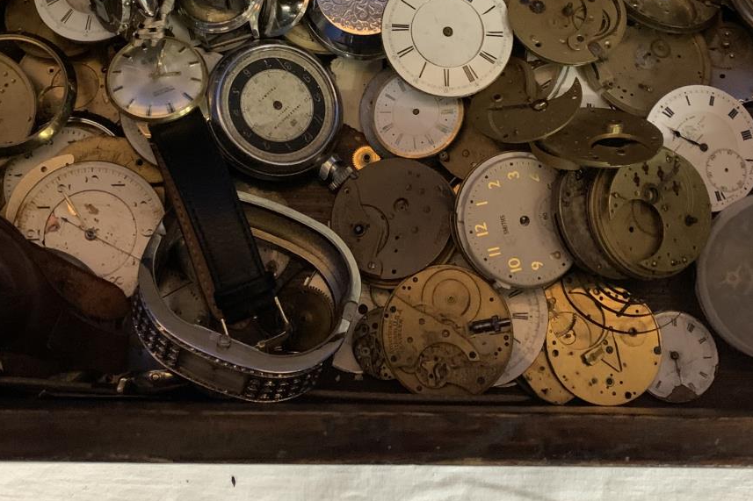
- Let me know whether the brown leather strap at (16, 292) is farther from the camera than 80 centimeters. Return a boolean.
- False
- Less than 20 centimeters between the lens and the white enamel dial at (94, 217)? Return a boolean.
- False
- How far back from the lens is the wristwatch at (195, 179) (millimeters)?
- 387 millimeters.
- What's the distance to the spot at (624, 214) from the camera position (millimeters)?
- 408 millimeters.
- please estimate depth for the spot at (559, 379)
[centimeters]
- 40.1 centimeters.
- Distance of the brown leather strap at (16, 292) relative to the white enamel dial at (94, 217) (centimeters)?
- 5.1 centimeters.
